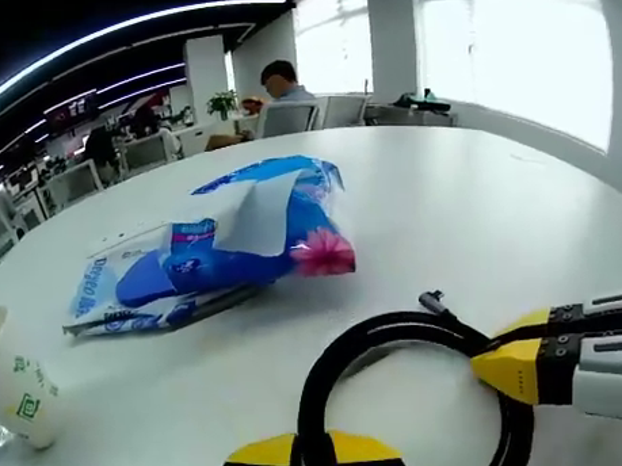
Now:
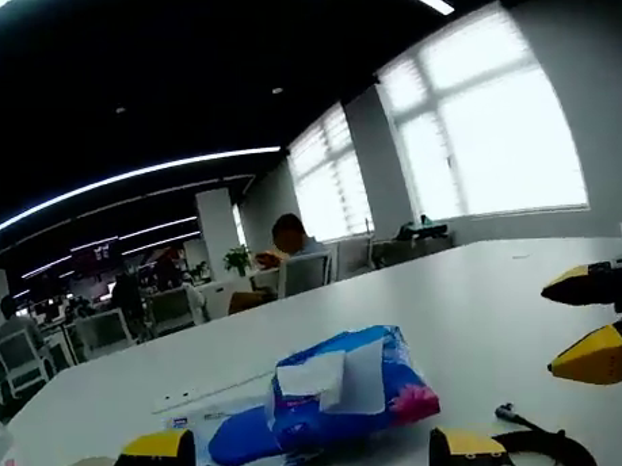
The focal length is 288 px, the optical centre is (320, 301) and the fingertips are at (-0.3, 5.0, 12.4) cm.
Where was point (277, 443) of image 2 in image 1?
[170, 282]
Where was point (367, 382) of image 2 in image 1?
[269, 217]
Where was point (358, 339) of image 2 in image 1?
[275, 168]
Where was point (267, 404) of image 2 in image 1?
[165, 236]
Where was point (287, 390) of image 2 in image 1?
[187, 221]
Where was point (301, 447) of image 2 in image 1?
[197, 290]
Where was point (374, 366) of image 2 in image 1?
[280, 199]
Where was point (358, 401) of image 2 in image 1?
[254, 238]
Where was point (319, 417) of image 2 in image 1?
[213, 254]
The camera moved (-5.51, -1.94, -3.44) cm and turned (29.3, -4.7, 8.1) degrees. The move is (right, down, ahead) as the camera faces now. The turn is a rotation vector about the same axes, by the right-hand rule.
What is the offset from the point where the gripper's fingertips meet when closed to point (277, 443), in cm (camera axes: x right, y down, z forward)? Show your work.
Match in image 1: (170, 282)
Lens distortion: too large to triangulate
Estimated depth ≈ 21.4 cm
Right of the camera ≈ -3.5 cm
Down from the camera ≈ 11.7 cm
From the fingertips = (right, down, depth) − fingertips = (-3.5, 11.7, 21.4) − (-0.3, 5.0, 12.4) = (-3.2, 6.7, 9.0) cm
Between the fingers? no
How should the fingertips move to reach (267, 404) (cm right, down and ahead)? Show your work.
Match in image 1: (165, 236)
Lens distortion: too large to triangulate
Estimated depth ≈ 23.5 cm
Right of the camera ≈ -4.5 cm
Down from the camera ≈ 8.9 cm
From the fingertips = (right, down, depth) − fingertips = (-4.5, 8.9, 23.5) − (-0.3, 5.0, 12.4) = (-4.2, 3.9, 11.1) cm
Between the fingers? no
